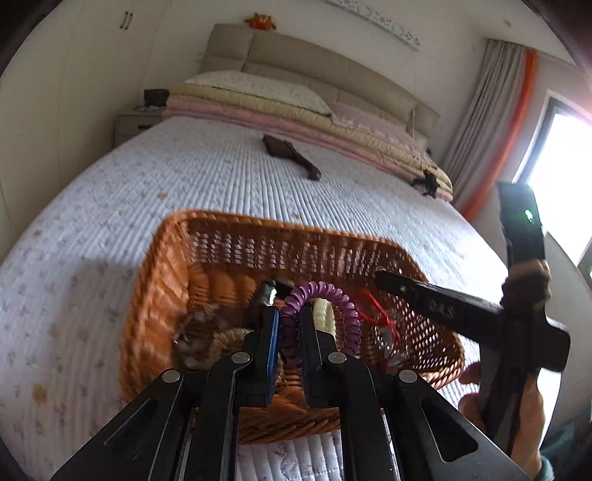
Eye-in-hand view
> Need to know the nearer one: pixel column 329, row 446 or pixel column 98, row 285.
The nearer to the camera, of pixel column 329, row 446 and pixel column 98, row 285, is pixel column 329, row 446.
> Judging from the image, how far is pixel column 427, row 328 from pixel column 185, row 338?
The 3D distance between pixel column 427, row 328 and pixel column 185, row 338 comes to 24.1cm.
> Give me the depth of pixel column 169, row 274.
The range from the camera to pixel column 169, row 274 is 16.3cm.
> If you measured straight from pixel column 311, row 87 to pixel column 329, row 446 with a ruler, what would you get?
A string stretched from pixel column 311, row 87 to pixel column 329, row 446 would measure 166.6cm.
